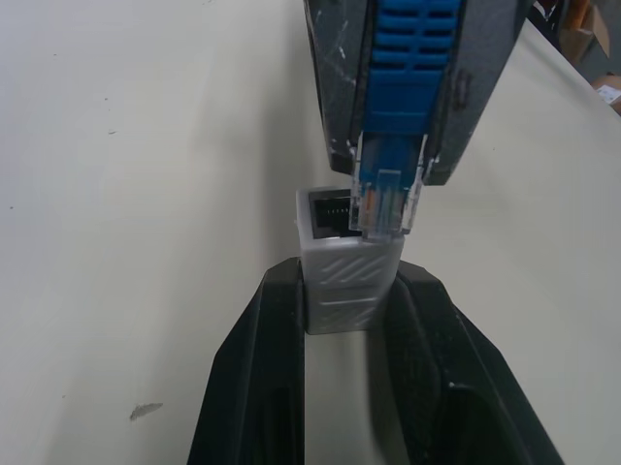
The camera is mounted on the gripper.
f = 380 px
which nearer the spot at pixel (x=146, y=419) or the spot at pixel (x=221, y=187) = The spot at pixel (x=146, y=419)
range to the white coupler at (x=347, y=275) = 7.7 centimetres
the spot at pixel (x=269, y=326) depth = 6.7 centimetres
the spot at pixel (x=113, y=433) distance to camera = 8.1 centimetres
